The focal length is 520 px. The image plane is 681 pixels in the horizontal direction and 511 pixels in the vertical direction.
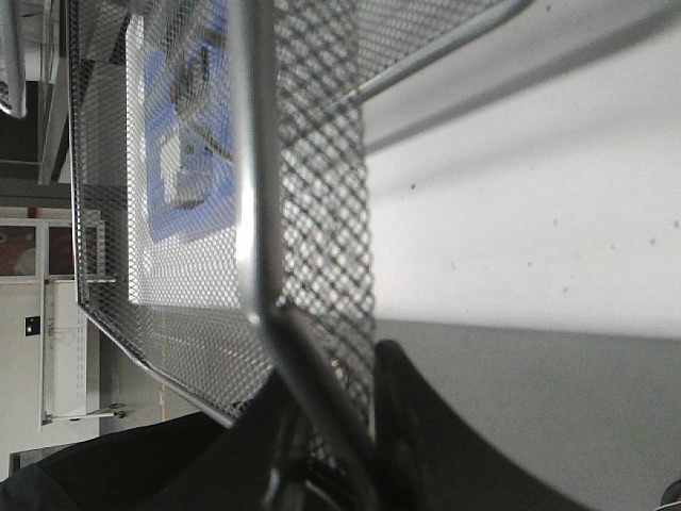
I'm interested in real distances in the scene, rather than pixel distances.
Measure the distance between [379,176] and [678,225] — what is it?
136 millimetres

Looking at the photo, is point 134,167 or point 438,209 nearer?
point 438,209

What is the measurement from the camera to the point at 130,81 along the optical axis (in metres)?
0.30

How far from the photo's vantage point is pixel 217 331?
0.686ft

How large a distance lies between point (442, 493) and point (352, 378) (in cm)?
2.9

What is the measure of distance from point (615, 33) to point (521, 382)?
120 mm

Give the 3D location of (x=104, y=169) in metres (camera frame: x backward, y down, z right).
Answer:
(-0.307, -0.043, -0.135)

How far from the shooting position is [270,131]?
0.07m

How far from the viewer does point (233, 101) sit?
6.5cm

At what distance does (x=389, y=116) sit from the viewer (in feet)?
0.81

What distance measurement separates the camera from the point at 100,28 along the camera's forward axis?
28.8 cm

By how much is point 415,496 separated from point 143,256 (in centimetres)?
25.8

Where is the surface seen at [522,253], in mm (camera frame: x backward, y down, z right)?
(-185, 4, 66)

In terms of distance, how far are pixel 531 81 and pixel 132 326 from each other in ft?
0.79

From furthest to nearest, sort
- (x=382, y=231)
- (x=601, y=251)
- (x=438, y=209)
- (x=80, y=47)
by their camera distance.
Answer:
(x=80, y=47), (x=382, y=231), (x=438, y=209), (x=601, y=251)

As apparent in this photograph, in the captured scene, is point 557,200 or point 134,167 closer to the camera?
point 557,200

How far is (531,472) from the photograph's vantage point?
195mm

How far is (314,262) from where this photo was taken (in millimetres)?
92

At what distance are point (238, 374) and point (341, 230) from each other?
4.36 inches

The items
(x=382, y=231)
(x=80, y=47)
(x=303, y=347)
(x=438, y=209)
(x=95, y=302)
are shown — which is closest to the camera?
(x=303, y=347)

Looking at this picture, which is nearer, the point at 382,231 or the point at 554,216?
the point at 554,216

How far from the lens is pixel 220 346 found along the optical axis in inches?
8.03

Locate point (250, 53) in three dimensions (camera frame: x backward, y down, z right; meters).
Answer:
(-0.064, -0.023, -0.011)
